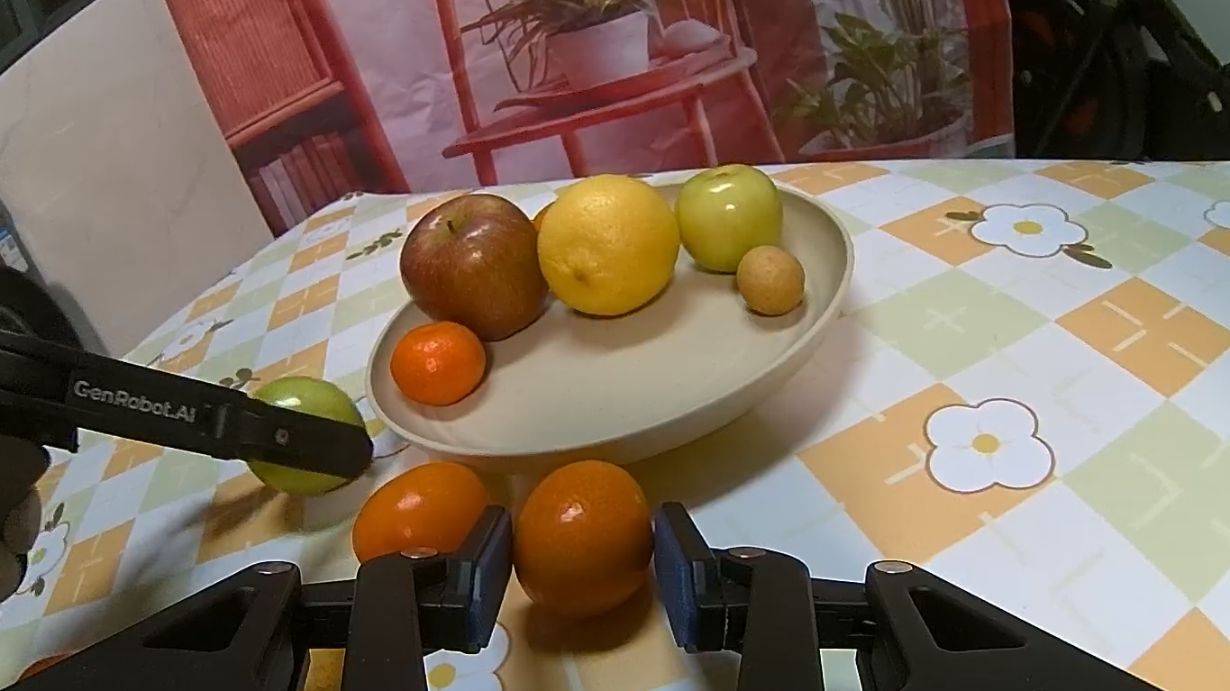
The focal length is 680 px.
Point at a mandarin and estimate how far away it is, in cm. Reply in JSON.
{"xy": [584, 535], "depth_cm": 13.8}
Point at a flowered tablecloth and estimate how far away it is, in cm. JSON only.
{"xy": [1066, 368], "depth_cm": 17.8}
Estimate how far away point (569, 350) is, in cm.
27.4
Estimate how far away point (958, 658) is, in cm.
6.1
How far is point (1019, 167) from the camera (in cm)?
30.3
